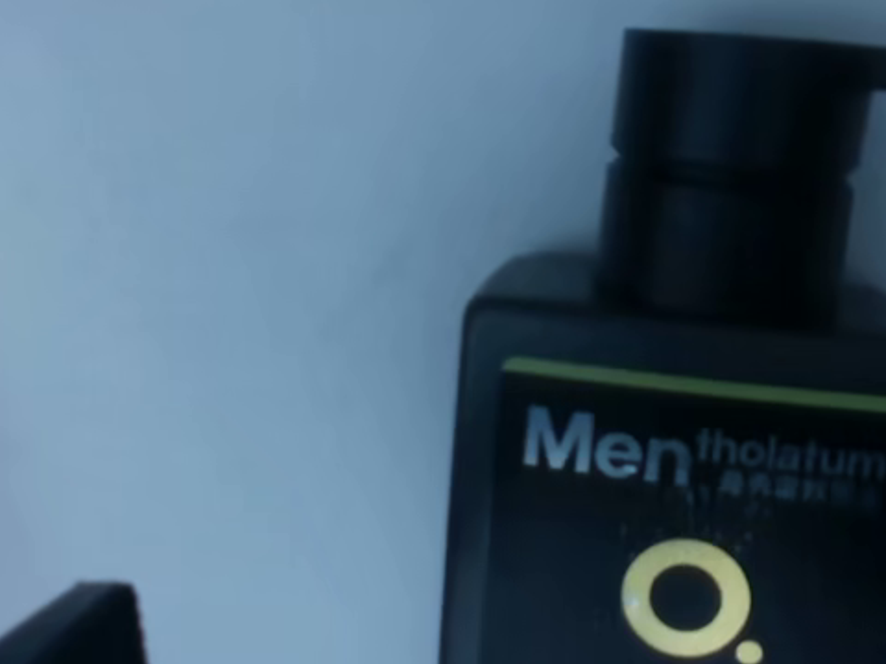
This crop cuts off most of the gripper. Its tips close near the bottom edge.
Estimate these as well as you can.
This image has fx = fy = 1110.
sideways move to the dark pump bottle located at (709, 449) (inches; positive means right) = 0.7
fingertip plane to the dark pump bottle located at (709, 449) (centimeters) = 3.0
